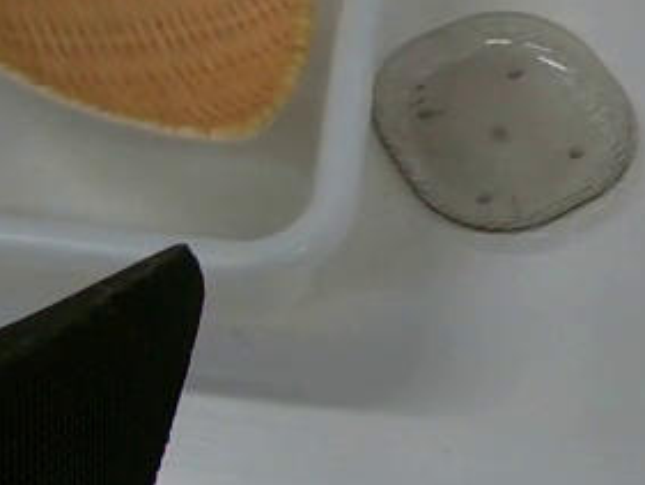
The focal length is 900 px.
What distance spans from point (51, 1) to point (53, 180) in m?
0.10

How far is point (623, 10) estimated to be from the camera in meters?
0.55

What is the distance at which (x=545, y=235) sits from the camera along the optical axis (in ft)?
1.58

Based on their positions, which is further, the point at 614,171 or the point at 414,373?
the point at 614,171

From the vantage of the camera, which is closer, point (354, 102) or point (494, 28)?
point (354, 102)

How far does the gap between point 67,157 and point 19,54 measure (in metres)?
0.07

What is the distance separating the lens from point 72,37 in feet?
1.56

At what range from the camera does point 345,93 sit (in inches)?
15.74

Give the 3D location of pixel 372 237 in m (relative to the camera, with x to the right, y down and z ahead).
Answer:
(0.028, -0.003, 0.490)

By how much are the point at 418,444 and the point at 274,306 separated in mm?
95

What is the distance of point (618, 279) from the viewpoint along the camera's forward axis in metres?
0.47

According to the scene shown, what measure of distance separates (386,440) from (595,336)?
117 millimetres

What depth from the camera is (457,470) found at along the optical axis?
0.43 metres

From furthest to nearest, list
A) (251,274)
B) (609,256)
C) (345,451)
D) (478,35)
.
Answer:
(478,35), (609,256), (345,451), (251,274)

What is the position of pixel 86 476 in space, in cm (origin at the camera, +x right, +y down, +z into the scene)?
(-2.7, 2.8, 11.8)

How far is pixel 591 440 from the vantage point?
43.2cm

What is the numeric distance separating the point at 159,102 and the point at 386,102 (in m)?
0.13

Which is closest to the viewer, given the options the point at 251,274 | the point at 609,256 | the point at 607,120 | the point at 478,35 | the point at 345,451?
the point at 251,274

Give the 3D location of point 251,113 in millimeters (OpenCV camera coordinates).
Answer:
(-33, -63, 447)

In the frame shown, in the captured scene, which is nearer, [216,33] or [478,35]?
[216,33]

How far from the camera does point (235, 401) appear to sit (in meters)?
0.46

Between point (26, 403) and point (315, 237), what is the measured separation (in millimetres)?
277

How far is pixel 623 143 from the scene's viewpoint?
503 millimetres
